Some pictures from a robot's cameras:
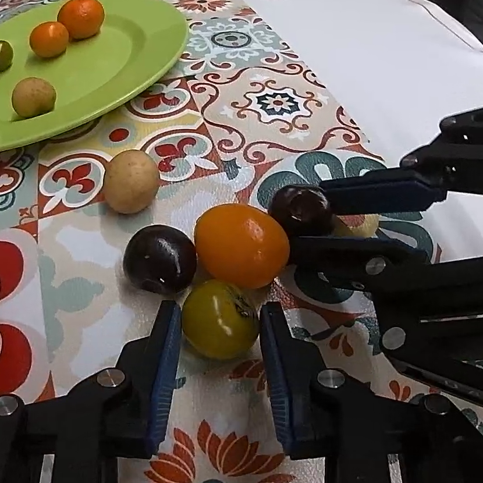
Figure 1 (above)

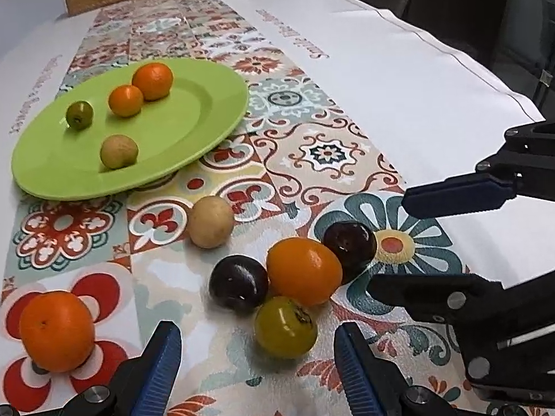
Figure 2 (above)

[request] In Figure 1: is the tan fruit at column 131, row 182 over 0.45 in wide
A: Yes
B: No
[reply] A: Yes
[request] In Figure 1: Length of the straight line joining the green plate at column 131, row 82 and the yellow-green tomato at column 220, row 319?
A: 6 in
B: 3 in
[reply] A: 6 in
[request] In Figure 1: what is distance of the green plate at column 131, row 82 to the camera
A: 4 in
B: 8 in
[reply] B: 8 in
